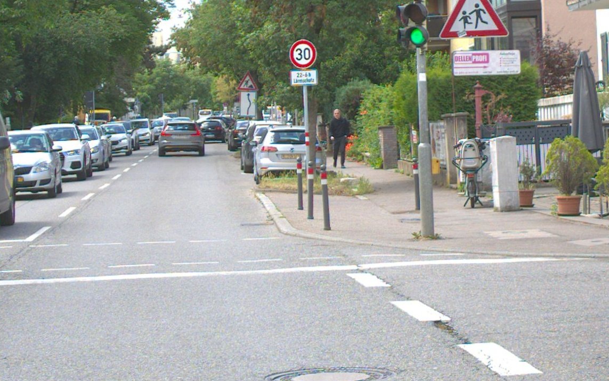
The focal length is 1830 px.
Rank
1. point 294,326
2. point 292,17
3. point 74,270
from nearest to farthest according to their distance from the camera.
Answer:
point 294,326
point 74,270
point 292,17

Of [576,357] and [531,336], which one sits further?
[531,336]

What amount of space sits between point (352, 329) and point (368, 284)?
12.4 ft

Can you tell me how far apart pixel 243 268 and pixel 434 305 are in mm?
4668

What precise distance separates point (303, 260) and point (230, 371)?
9468 mm

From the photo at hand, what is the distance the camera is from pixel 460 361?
37.7 ft

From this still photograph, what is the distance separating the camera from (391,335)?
13.0 m

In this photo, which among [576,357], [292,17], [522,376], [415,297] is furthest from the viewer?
[292,17]

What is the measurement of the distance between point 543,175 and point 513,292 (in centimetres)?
1430

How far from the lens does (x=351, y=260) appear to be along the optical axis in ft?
67.2

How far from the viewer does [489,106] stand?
3954 cm

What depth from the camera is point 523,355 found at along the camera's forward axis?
38.3 ft

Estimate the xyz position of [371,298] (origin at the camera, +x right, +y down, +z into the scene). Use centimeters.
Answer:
(58, 93, 1583)

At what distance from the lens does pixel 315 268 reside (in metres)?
19.3

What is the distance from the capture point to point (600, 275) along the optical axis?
17.6 m

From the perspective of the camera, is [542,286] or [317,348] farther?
[542,286]

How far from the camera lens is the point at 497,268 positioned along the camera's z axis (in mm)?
18838

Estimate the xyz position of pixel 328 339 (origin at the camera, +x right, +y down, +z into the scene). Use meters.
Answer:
(0.17, 1.04, 12.93)

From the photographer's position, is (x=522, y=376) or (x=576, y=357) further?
(x=576, y=357)

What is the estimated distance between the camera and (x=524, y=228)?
2544 cm

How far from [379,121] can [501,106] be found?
22.9 metres

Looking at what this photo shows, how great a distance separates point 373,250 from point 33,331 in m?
8.51

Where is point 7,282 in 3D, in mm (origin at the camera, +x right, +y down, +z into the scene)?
(-3012, 927, 18491)
